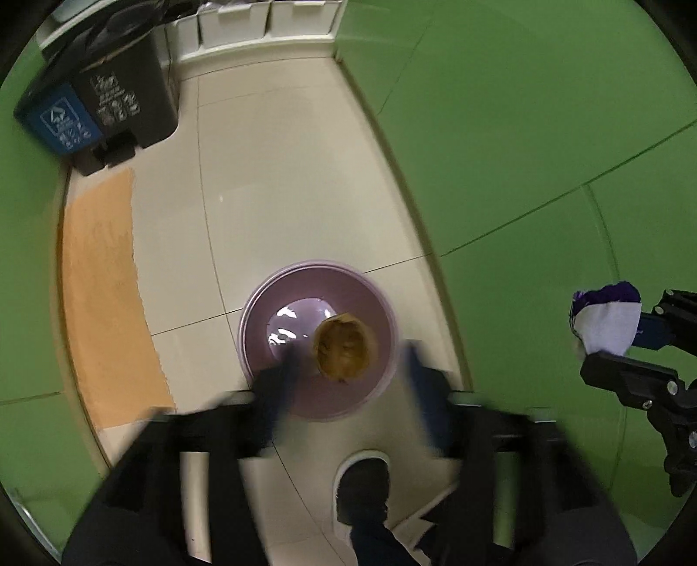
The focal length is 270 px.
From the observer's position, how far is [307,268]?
13.60 inches

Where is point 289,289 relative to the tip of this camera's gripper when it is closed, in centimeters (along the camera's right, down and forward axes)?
(-9.8, -2.2, 31.1)

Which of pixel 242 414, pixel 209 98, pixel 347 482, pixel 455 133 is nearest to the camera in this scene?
pixel 242 414

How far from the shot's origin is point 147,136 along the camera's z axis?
472 millimetres

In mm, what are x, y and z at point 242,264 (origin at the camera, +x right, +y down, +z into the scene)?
(-215, -36, 520)

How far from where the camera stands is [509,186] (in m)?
0.330

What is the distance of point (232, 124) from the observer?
569mm

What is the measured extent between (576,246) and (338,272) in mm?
329

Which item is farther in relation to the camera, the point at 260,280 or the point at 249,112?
the point at 249,112

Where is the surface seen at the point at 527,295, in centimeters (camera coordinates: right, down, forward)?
(28.5, 2.2, 35.6)

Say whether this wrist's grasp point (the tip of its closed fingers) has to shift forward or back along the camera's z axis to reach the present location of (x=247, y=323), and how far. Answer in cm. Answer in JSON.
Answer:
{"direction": "forward", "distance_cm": 19.0}

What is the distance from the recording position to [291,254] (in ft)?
1.799

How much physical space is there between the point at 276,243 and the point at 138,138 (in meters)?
0.497

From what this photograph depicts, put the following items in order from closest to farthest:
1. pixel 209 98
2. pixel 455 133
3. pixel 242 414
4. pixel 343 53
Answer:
pixel 242 414 < pixel 455 133 < pixel 209 98 < pixel 343 53

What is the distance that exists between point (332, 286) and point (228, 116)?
56.2 centimetres

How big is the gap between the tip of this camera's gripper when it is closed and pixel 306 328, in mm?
373

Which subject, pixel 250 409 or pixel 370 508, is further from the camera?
pixel 370 508

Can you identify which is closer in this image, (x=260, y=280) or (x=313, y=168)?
(x=260, y=280)

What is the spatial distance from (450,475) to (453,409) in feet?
2.300

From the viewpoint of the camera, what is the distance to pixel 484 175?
369 millimetres

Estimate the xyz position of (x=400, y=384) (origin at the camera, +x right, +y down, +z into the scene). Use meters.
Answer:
(0.115, 0.226, 0.553)

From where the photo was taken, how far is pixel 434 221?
54.3 cm

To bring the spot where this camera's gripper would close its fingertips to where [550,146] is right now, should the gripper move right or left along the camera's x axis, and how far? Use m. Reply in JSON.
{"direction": "right", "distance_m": 0.260}

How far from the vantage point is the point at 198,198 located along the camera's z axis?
51.8 cm

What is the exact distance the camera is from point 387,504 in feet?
1.606

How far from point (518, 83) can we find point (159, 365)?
79.6cm

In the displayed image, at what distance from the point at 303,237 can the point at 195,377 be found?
374 millimetres
